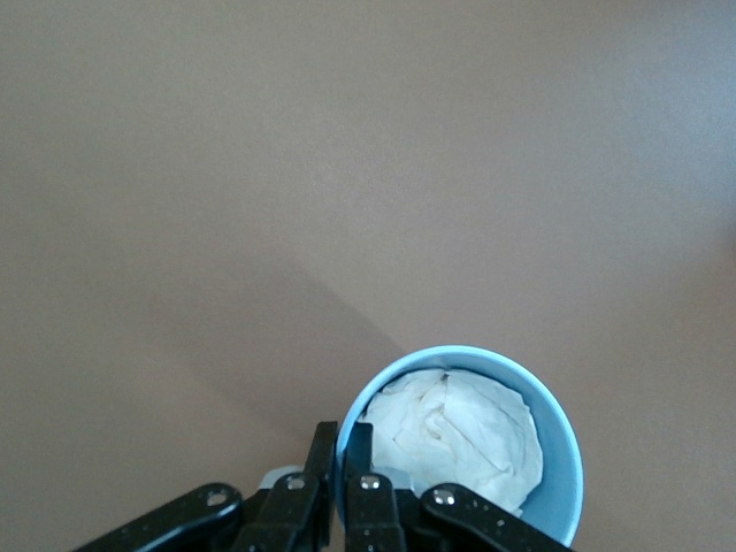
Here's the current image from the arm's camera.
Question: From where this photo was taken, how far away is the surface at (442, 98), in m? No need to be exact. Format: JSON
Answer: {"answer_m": 0.25}

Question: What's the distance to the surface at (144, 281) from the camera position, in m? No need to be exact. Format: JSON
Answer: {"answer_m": 0.25}

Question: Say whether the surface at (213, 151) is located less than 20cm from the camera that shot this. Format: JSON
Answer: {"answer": false}

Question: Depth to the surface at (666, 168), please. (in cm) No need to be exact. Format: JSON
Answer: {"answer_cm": 25}

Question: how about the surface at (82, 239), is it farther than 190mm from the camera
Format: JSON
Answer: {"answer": true}

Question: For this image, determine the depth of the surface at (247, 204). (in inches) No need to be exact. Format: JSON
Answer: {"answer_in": 10}

